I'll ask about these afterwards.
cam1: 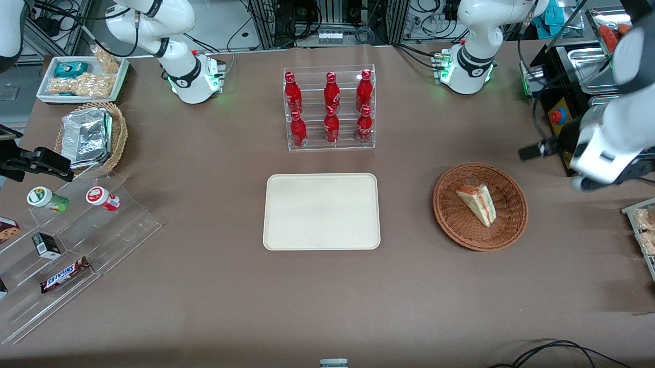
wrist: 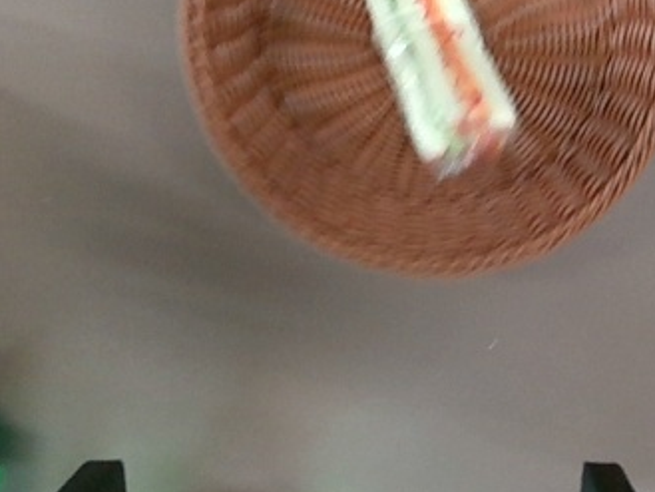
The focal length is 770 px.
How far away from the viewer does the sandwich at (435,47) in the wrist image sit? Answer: approximately 0.397 meters
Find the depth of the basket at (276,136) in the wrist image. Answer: approximately 0.505 meters
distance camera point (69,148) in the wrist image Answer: approximately 0.567 meters
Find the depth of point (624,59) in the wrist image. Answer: approximately 0.453 meters
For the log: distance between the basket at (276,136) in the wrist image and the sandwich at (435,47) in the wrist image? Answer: approximately 0.144 meters
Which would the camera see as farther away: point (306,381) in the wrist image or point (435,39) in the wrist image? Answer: point (306,381) in the wrist image
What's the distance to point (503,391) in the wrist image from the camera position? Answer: approximately 0.604 meters
